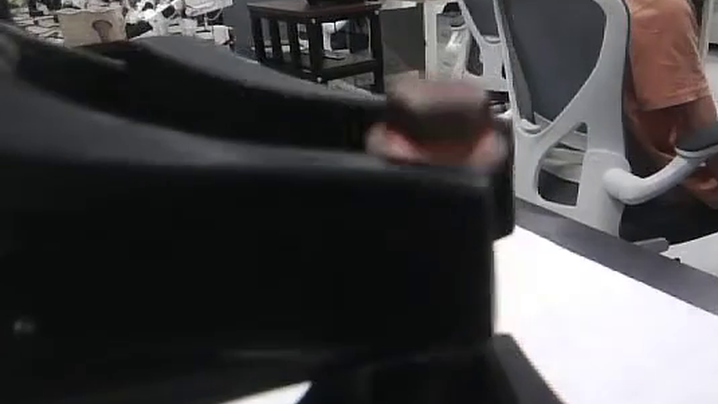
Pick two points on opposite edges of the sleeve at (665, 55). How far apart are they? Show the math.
Real size ≈ 21.3 cm
Opposite edges: (655, 0), (674, 105)
Apparent size = sqrt((674 - 655)^2 + (105 - 0)^2) = 107 px
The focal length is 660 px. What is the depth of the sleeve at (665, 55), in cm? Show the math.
Depth = focal length * real size / apparent size = 660 * 21.3 / 107 = 131.4 cm
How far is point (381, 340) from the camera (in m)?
0.085
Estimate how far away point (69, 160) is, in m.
0.075
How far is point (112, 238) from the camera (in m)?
0.080
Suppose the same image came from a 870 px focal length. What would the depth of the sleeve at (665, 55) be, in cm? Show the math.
Depth = focal length * real size / apparent size = 870 * 21.3 / 107 = 173.2 cm
